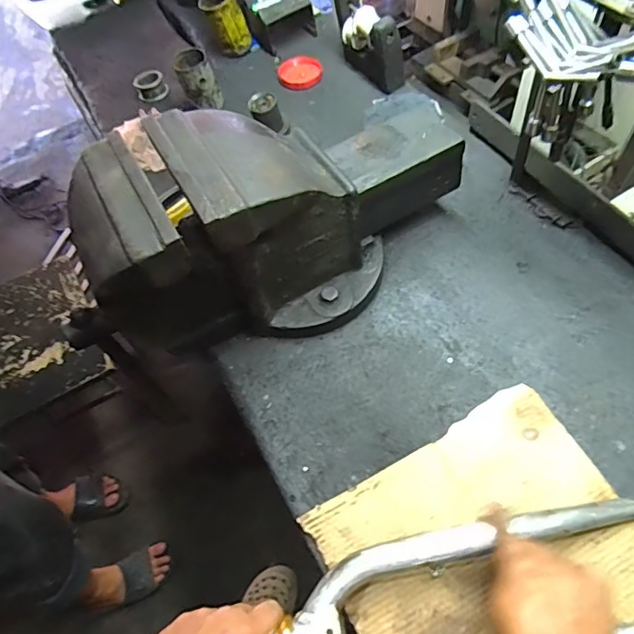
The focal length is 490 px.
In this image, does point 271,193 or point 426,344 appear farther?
point 426,344

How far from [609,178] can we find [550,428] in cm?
85.9

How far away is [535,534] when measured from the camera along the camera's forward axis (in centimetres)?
49.7

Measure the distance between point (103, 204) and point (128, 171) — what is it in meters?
0.043

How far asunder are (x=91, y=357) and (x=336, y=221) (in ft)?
2.589

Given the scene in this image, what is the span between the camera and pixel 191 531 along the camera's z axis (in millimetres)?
1423

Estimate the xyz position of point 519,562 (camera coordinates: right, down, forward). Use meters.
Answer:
(0.172, 0.209, 0.421)

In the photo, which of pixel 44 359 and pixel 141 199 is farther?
pixel 44 359

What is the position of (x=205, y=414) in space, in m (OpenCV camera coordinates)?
(-0.327, 0.288, 1.489)

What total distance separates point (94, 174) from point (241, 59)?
664 mm

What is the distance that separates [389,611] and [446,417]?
8.80 inches

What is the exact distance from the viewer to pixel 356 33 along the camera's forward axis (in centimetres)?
92.5

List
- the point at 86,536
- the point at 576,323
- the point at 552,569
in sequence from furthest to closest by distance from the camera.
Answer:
the point at 86,536, the point at 576,323, the point at 552,569

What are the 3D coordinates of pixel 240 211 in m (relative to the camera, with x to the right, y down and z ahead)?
(-0.075, -0.105, 0.490)

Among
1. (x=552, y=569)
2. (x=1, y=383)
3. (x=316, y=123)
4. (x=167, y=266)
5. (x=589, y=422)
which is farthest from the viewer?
(x=1, y=383)

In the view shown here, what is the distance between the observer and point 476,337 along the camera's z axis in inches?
26.74

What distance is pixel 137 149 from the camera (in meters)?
0.972

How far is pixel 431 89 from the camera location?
3.902 ft

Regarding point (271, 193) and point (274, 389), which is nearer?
point (271, 193)

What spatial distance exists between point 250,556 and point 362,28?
1.310 metres

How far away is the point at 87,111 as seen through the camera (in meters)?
1.095

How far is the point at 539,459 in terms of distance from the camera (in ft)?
1.898

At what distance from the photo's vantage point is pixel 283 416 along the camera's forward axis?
0.658 metres
